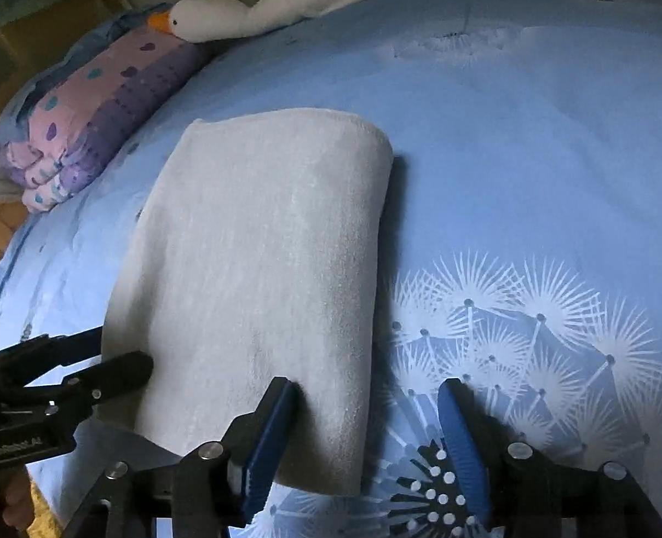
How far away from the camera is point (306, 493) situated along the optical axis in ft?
0.34

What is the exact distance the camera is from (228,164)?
0.593 ft

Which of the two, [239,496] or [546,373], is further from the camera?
[546,373]

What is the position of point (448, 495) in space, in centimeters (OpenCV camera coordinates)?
(3.7, 7.4, 8.8)

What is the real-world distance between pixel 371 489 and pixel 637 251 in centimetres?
14.9

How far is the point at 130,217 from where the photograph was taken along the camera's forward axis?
0.35 meters

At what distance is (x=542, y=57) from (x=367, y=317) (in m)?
0.27

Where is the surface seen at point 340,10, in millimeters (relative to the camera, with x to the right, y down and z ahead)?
(0, -600, 612)

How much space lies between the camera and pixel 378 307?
0.460 feet

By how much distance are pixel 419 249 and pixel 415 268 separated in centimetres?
1.0

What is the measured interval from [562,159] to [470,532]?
181 mm

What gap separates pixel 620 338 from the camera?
89 millimetres

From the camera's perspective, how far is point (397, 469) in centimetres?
10.0

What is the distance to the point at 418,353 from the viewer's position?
4.78 inches

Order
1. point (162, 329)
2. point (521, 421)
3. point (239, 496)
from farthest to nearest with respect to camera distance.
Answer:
point (162, 329) > point (521, 421) > point (239, 496)

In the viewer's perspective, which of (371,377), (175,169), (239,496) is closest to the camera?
(239,496)

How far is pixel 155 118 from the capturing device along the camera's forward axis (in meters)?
0.63

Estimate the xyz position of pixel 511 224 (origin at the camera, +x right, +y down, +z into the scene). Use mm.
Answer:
(81, -22, 137)

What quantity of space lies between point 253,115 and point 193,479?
0.19 metres

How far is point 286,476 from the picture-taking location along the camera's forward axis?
4.04 inches

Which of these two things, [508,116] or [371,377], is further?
[508,116]

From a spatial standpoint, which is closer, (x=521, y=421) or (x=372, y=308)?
(x=521, y=421)

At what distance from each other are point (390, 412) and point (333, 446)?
25 millimetres
